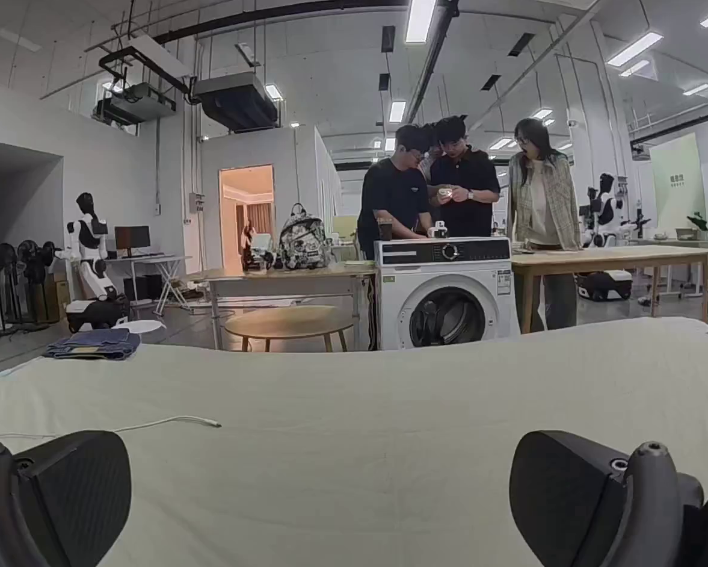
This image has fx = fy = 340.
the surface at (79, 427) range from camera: 43 centimeters
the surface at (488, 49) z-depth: 653 centimeters
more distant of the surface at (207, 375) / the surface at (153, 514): The surface at (207, 375)
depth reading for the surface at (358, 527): 32 centimeters
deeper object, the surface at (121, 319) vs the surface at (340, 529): The surface at (121, 319)
